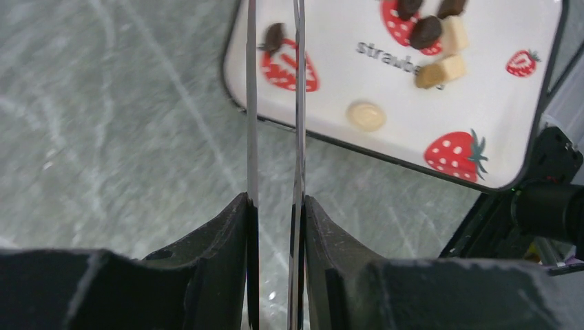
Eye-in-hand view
<question>Is the strawberry tray near (456, 132) neither right of the centre nor in the exact middle of the photo?
A: no
B: yes</question>
<answer>A: no</answer>
<question>If the strawberry tray near (456, 132) were dragged vertically to the bottom of the photo, would the bottom-right quarter contain it?
A: no
B: yes</question>
<answer>B: yes</answer>
